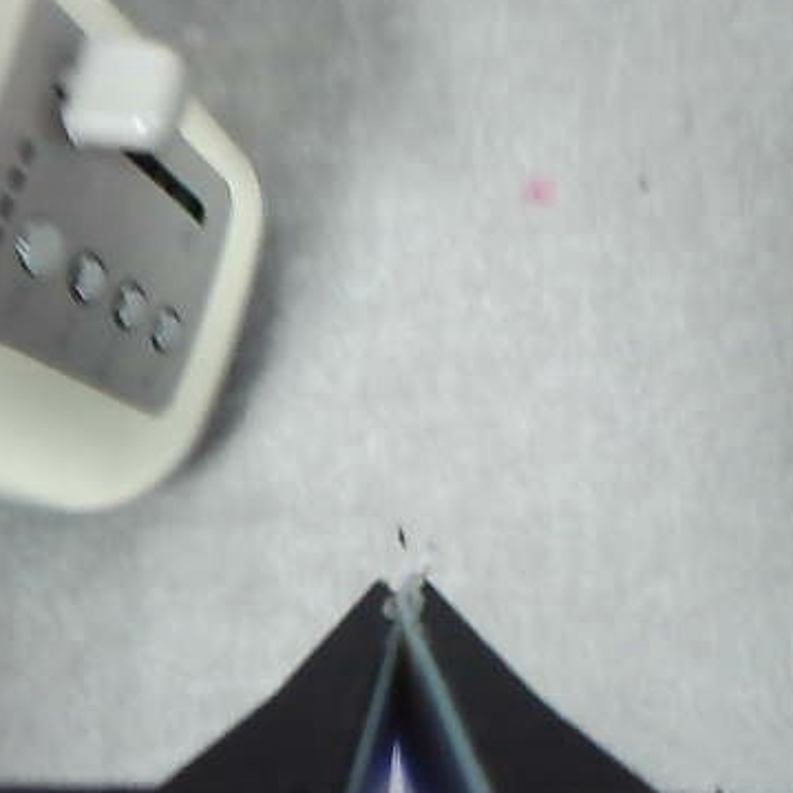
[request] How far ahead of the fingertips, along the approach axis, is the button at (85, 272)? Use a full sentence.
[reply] Looking down the gripper's axis, the fingertips are behind the button at (85, 272) by 0.149 m.
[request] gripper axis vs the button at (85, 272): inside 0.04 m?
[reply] no
